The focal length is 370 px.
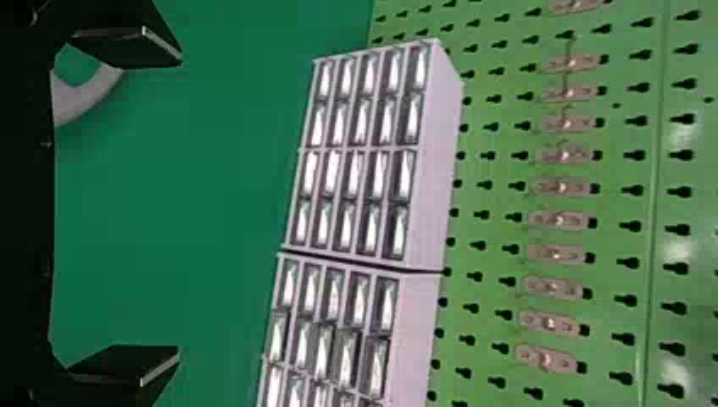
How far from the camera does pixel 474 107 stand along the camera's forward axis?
63.0 cm

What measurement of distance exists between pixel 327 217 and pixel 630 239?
42.1 centimetres

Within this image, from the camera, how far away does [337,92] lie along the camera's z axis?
0.587m

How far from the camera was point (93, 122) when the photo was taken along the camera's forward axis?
1.214 ft

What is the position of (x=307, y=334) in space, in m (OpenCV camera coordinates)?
(-0.078, 0.185, 0.530)

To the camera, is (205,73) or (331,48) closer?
(205,73)

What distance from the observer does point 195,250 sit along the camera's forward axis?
1.543 feet

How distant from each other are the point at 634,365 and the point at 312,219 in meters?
0.475

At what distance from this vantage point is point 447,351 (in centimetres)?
58.1

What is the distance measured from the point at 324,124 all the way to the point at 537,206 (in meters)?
0.355

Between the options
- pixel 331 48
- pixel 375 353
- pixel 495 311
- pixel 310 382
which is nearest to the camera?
pixel 375 353

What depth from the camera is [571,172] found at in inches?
21.15

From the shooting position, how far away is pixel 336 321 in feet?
1.680

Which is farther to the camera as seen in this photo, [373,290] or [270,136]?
[270,136]

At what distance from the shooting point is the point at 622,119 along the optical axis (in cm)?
51.6

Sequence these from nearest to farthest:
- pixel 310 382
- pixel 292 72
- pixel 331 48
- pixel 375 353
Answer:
pixel 375 353 → pixel 310 382 → pixel 292 72 → pixel 331 48

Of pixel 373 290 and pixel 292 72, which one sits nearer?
pixel 373 290

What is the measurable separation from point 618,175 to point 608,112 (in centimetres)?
9.5

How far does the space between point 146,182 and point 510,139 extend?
1.718 ft

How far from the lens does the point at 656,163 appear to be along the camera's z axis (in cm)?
48.8

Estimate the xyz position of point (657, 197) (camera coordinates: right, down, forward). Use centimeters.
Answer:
(39.5, -1.3, 48.1)

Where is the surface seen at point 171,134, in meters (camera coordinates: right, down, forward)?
(-0.228, -0.087, 0.439)

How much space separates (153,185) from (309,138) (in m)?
0.256
